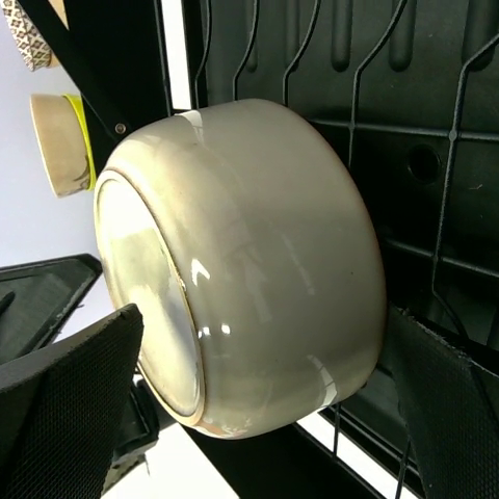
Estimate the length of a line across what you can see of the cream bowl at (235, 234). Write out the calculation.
Real size ~ 11.6 cm
Opposite edges: (186, 112), (300, 417)
Size in pixels = sqrt((300 - 186)**2 + (417 - 112)**2) = 326 px
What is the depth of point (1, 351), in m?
0.18
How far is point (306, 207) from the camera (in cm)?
12.5
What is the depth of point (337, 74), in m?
0.18
